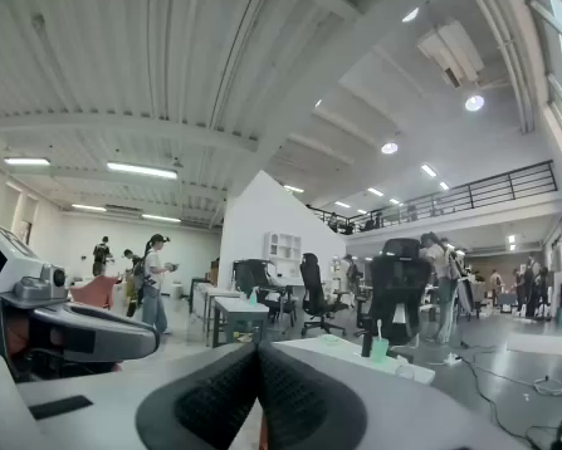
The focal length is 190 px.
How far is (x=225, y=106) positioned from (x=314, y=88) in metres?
1.100

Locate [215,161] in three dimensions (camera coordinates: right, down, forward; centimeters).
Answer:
(-115.4, -117.0, 329.0)

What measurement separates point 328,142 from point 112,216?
330.29 inches

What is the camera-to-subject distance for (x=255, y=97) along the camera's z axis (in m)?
2.013

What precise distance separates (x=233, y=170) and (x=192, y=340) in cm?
316.3

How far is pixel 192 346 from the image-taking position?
7.626ft

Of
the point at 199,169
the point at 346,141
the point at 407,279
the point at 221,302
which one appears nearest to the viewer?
the point at 407,279

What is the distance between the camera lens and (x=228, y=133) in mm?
2548

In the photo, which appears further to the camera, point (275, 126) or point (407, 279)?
point (275, 126)

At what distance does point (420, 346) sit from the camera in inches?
77.35

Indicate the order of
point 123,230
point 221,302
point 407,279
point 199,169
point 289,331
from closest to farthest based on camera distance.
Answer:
point 407,279
point 221,302
point 289,331
point 199,169
point 123,230

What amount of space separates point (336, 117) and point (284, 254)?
16.553ft

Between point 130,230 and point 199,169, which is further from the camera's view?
point 130,230

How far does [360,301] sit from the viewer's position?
5.822 ft

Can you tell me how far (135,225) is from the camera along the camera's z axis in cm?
514.6

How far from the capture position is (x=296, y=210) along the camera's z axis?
5791 millimetres

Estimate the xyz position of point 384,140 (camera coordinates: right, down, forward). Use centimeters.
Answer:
(412.2, -343.4, 709.8)

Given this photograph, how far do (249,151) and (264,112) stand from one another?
2.021 feet

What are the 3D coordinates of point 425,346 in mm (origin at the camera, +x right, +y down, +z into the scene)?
(1973, 1521, 1937)

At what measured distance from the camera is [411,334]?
1.307 metres

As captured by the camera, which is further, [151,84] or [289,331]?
[289,331]

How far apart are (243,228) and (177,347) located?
2.996 m

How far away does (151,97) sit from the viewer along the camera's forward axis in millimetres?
1790
